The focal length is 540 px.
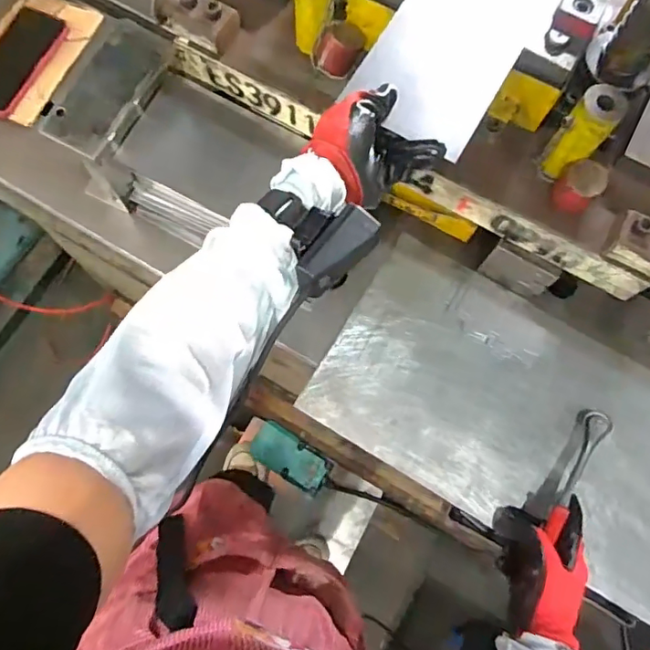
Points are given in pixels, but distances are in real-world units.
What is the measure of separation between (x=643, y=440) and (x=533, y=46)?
449 millimetres

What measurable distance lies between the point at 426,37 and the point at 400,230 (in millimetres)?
228

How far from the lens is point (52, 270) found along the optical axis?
163.5 cm

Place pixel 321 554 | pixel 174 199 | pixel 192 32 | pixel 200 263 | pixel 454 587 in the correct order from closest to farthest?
pixel 200 263, pixel 192 32, pixel 174 199, pixel 321 554, pixel 454 587

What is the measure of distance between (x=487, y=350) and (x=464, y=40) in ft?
1.10

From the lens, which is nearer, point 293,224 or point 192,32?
point 293,224

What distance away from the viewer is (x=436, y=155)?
1.494ft

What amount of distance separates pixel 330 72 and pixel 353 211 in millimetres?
266

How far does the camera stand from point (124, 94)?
2.009ft

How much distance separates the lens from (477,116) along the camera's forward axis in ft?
1.58

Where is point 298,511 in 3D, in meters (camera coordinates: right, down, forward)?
(-0.070, 0.489, 1.402)

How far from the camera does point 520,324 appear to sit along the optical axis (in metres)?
0.65

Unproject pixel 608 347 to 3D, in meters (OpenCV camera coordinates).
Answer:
(0.348, 0.027, 0.658)

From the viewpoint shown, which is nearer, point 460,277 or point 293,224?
point 293,224

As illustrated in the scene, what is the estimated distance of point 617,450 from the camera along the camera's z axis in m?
0.62

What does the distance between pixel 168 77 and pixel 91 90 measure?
0.08m

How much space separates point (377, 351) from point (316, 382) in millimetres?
83

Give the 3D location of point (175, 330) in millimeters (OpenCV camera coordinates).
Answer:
(-93, 3, 334)

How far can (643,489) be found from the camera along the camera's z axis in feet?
2.01

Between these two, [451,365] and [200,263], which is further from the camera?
[451,365]

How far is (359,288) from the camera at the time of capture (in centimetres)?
66.7

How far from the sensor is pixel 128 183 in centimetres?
65.4

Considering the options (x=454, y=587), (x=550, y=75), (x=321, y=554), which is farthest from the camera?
(x=454, y=587)
